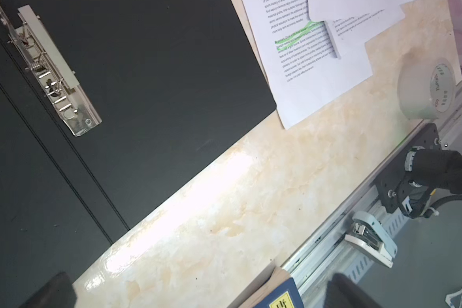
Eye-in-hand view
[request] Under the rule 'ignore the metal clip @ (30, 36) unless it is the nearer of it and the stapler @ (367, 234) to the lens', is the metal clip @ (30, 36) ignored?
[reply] no
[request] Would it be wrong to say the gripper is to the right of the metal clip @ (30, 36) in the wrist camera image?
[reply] no
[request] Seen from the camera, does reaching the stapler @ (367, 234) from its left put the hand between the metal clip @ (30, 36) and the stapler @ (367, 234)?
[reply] yes
